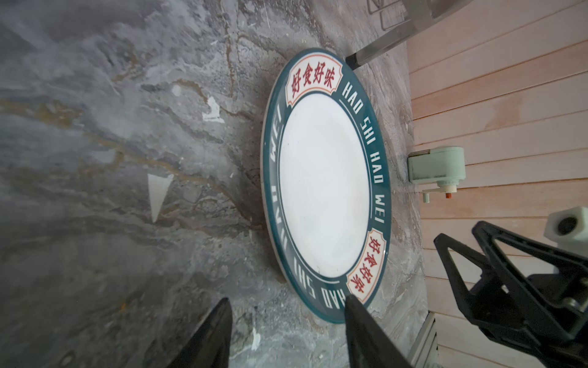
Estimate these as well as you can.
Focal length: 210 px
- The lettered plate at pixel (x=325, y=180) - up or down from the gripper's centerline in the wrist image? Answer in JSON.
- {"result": "up"}
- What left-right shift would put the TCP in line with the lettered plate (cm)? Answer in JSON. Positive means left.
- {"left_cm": -3.5}
